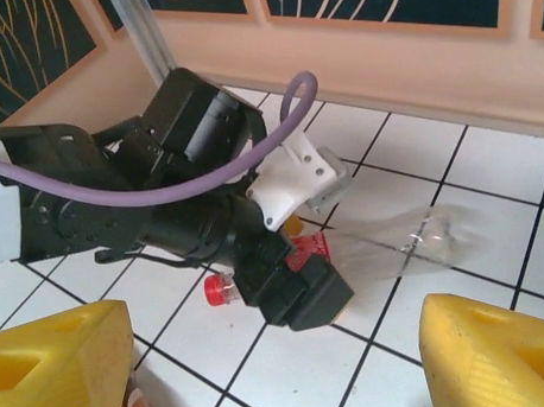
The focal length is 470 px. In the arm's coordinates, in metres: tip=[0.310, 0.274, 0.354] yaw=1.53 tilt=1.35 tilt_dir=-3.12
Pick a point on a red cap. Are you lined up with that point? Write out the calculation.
Red cap: at (214, 284)
Going straight down, the gripper lands: below the image
Gap right in the image ≈ -0.136 m
Gap up in the image ≈ 0.221 m
Image right, in the arm's axes = (cos(yaw), sin(yaw)) = (cos(1.53), sin(1.53)) = (0.041, 0.999)
Image up, in the arm's axes = (-sin(yaw), cos(yaw)) = (-0.999, 0.041)
Move = gap right × image right + gap up × image up = -0.136 × (0.041, 0.999) + 0.221 × (-0.999, 0.041) = (-0.226, -0.127) m
Goal = tip + move = (0.310, 0.274) + (-0.226, -0.127) = (0.084, 0.147) m
Length of the move = √((-0.226)² + (-0.127)²) = 0.259 m
Lined up (within 0.02 m)? 0.259 ≥ 0.02, so no
